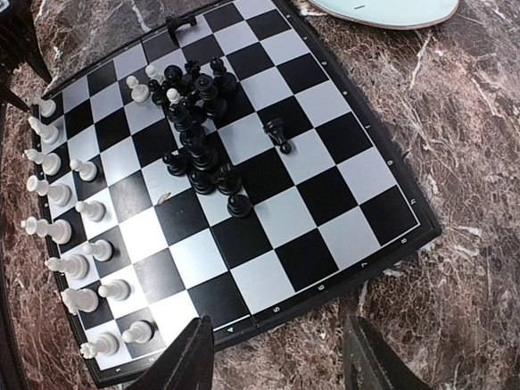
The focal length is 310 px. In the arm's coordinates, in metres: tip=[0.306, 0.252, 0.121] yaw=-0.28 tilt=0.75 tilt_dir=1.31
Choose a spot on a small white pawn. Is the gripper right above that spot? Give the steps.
Small white pawn: at (105, 345)
Going straight down, the gripper lands at: (282, 304)
Offset right in the picture ≈ -0.122 m
Offset up in the picture ≈ -0.039 m
Picture right, in the arm's axes = (cos(yaw), sin(yaw)) = (cos(-0.28), sin(-0.28)) = (0.961, -0.276)
Picture up, in the arm's axes = (-sin(yaw), cos(yaw)) = (0.276, 0.961)
Move = offset right · picture right + offset up · picture up = -0.122 · (0.961, -0.276) + (-0.039) · (0.276, 0.961) = (-0.128, -0.004) m
Goal = tip + move = (0.306, 0.252) + (-0.128, -0.004) = (0.178, 0.248) m
Distance to move = √((-0.128)² + (-0.004)²) = 0.128 m
Lined up (within 0.02 m)? 0.128 ≥ 0.02, so no
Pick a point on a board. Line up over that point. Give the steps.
Board: at (342, 211)
Going straight down, the gripper lands at: (282, 304)
Offset right in the picture ≈ 0.040 m
Offset up in the picture ≈ 0.059 m
Picture right, in the arm's axes = (cos(yaw), sin(yaw)) = (cos(-0.28), sin(-0.28)) = (0.961, -0.276)
Picture up, in the arm's axes = (-sin(yaw), cos(yaw)) = (0.276, 0.961)
Move = offset right · picture right + offset up · picture up = 0.040 · (0.961, -0.276) + 0.059 · (0.276, 0.961) = (0.055, 0.046) m
Goal = tip + move = (0.306, 0.252) + (0.055, 0.046) = (0.361, 0.298) m
Distance to move = √(0.055² + 0.046²) = 0.072 m
Lined up before moving (within 0.02 m)? 0.072 ≥ 0.02, so no
